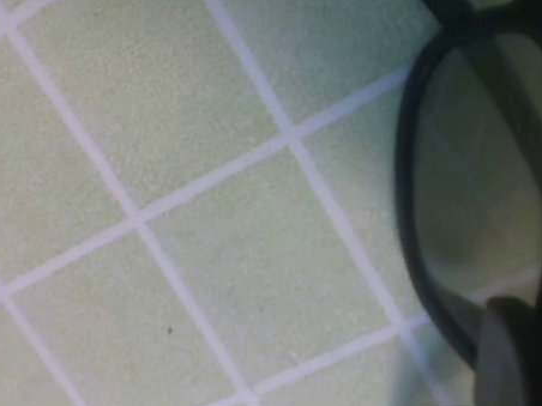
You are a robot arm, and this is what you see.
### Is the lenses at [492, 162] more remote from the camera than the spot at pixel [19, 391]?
no

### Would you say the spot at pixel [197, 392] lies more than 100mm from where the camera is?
yes

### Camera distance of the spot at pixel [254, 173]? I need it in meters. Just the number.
0.154

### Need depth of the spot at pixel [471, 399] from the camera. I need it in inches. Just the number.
6.3

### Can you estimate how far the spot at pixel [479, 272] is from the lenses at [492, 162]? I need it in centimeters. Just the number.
2.4

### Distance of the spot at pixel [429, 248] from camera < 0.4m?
yes

